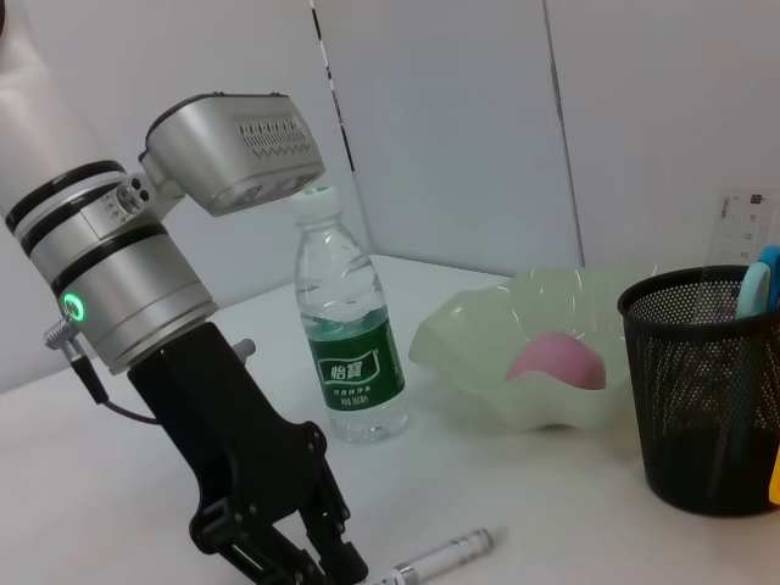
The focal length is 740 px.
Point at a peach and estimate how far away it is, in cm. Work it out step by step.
Pixel: (555, 361)
Opposite edges: (520, 353), (603, 364)
Span in pixels = sqrt((603 - 520)^2 + (364 - 353)^2) = 84 px
True span: about 5.4 cm
Depth = focal length * true span / span in pixels = 740 * 5.4 / 84 = 47.6 cm
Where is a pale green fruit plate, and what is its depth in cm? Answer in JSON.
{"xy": [475, 354], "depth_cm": 57.2}
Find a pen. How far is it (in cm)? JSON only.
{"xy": [445, 560], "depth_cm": 37.8}
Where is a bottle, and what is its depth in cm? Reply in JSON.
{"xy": [347, 354], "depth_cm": 49.1}
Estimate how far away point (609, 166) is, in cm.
62.9
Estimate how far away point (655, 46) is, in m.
0.548
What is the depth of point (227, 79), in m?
0.898
